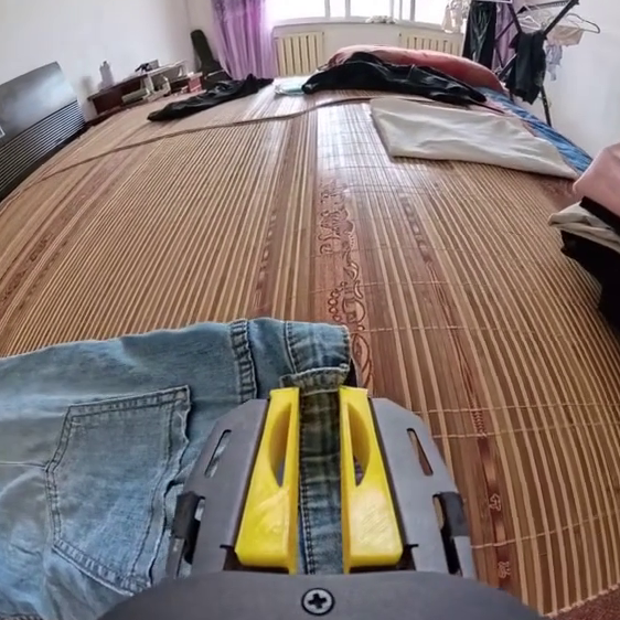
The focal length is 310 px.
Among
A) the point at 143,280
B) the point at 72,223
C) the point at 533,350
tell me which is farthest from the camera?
the point at 72,223

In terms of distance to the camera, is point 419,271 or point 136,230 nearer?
point 419,271

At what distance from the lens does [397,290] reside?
418 mm

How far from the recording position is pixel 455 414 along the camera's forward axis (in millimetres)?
291

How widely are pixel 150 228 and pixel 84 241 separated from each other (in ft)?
0.704

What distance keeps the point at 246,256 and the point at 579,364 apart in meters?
0.534

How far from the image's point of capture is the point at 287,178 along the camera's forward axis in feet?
2.325

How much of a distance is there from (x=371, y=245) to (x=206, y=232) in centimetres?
32.5

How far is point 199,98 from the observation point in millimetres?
1492

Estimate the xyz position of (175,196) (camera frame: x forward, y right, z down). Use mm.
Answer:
(737, -337, -292)

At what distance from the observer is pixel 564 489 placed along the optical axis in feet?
0.713

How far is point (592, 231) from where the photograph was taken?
1.178 ft

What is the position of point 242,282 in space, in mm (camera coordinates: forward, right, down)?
(491, -107, -44)

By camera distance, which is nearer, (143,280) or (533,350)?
(533,350)

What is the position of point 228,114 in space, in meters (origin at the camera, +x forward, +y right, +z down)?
(1.258, -0.366, -0.887)

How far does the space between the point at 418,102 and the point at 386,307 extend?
1.035 m

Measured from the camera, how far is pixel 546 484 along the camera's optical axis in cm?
22.5

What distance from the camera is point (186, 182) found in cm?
79.1

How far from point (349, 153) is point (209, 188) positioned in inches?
14.08

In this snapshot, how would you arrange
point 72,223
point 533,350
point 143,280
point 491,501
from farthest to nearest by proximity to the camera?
point 72,223 > point 143,280 > point 533,350 > point 491,501

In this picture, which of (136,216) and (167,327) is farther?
(136,216)

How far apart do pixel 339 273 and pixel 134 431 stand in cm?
34.6

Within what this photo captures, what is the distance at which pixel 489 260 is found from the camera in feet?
1.483
